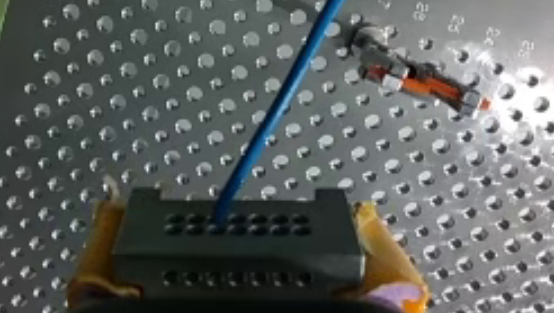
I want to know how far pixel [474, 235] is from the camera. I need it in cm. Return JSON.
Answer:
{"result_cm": 40.6}
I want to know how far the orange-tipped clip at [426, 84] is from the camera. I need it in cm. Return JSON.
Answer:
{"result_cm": 21.9}
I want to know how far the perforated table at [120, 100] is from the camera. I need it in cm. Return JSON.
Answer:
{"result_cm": 38.1}
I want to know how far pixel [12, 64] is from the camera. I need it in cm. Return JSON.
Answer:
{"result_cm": 37.6}
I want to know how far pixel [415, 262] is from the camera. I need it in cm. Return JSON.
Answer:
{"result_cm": 40.8}
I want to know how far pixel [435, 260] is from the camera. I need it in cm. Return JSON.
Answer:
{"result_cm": 40.6}
